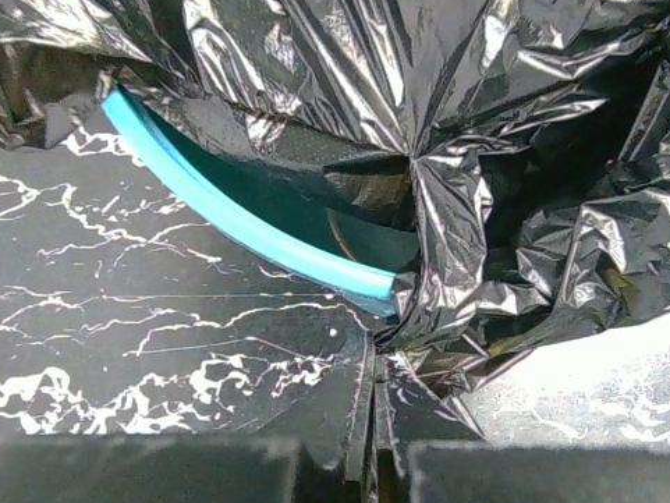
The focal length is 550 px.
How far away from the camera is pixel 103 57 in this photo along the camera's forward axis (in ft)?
0.440

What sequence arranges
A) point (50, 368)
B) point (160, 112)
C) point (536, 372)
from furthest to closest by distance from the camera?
1. point (50, 368)
2. point (536, 372)
3. point (160, 112)

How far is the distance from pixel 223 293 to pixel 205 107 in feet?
0.986

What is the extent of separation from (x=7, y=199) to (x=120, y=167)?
0.305 feet

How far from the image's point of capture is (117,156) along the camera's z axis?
0.452m

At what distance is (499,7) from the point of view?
108 millimetres

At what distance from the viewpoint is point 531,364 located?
1.245ft

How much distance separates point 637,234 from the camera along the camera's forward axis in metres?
0.111

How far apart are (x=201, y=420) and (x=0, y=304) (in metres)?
0.182

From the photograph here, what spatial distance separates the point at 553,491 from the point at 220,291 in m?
0.396

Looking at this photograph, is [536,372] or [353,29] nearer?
[353,29]

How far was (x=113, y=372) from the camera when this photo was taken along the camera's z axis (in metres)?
0.411

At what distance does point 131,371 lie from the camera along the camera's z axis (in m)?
0.410

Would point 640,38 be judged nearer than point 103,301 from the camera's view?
Yes

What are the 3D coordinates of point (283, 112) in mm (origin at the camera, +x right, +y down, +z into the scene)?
(-11, -30, 119)

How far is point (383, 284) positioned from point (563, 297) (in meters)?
0.041

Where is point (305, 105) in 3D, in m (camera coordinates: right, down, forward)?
(-0.006, -0.031, 0.118)

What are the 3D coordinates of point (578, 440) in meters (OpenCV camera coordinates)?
(0.172, 0.134, 0.363)

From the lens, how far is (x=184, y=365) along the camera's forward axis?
1.334 feet

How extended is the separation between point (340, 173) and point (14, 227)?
0.409m

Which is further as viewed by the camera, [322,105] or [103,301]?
[103,301]

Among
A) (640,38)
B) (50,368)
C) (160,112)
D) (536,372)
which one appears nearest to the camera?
(640,38)

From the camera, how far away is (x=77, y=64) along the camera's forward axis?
5.32 inches
